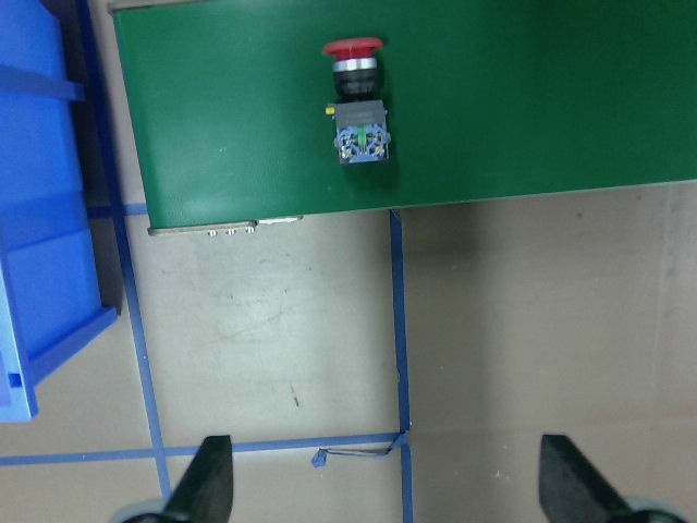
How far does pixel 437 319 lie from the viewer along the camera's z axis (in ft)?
1.52

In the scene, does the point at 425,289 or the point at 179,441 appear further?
the point at 179,441

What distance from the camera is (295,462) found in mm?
497

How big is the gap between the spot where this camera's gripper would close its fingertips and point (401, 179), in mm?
238

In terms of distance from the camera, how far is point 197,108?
355 mm

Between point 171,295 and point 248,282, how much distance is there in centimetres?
7.1

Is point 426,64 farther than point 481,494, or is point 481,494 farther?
point 481,494

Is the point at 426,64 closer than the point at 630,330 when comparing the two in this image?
Yes

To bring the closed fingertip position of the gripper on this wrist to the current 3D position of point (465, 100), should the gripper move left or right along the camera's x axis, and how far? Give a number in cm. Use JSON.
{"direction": "right", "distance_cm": 6.8}

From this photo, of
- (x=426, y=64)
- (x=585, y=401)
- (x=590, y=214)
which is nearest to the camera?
(x=426, y=64)

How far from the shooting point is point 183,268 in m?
0.45

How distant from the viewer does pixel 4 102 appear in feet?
1.07

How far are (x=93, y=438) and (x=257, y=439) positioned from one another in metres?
0.16

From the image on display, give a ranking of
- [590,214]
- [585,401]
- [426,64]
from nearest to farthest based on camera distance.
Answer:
[426,64]
[590,214]
[585,401]

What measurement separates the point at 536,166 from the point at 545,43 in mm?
83

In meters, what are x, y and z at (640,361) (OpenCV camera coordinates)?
(0.273, 0.092, 0.476)

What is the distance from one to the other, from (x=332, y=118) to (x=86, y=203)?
0.775 feet

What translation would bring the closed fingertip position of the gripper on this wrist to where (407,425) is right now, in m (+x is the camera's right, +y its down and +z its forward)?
(0.042, 0.099, 0.328)

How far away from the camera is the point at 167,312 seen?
46.0 cm

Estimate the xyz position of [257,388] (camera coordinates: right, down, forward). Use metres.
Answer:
(-0.089, 0.118, 0.479)

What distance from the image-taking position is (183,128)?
35.8 cm

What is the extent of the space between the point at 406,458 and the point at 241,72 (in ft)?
1.24

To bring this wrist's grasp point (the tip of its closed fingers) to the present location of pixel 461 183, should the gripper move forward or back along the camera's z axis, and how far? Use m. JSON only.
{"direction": "forward", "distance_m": 0.206}

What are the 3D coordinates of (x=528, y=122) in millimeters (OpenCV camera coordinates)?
(126, -100, 358)

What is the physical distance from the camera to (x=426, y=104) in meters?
0.36

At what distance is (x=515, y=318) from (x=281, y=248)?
0.732 feet

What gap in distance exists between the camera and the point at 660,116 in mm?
358
